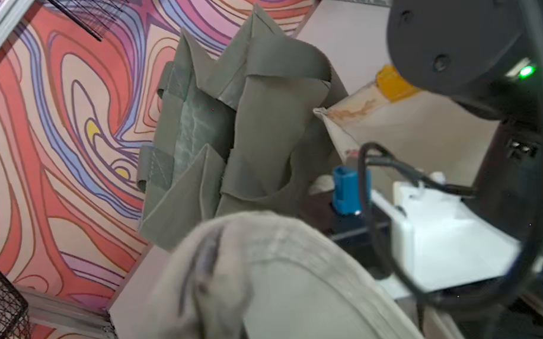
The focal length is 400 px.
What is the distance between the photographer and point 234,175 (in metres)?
0.416

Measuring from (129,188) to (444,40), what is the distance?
2.301 feet

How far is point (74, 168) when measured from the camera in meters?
0.676

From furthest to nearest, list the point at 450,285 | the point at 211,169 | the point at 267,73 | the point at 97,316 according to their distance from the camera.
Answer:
the point at 97,316 > the point at 267,73 > the point at 211,169 > the point at 450,285

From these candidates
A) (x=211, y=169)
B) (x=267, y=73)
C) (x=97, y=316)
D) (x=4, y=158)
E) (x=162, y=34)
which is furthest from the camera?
(x=97, y=316)

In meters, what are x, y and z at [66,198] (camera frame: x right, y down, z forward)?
(-0.374, 0.052, 0.690)

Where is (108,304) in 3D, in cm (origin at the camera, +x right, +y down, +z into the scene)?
(-34.6, 26.2, 84.3)

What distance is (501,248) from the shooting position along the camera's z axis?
0.190m

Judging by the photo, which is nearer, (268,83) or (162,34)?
(268,83)

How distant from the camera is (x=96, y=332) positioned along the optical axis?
0.800 metres

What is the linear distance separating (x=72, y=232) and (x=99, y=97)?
251 mm

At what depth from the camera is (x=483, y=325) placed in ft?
0.672

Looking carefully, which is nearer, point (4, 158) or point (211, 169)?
point (211, 169)

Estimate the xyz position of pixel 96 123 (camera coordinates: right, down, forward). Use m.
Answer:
(-0.314, -0.075, 0.668)

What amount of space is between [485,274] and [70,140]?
64.1cm

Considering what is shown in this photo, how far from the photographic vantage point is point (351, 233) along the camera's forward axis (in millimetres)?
168

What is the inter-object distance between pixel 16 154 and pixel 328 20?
2.024ft

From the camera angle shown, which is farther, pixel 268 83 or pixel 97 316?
pixel 97 316

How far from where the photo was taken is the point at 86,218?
0.732 metres

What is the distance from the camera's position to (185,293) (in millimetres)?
90

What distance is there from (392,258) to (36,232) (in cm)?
69.3

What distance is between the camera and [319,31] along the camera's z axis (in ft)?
2.579

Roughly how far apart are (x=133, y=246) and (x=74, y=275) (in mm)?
121
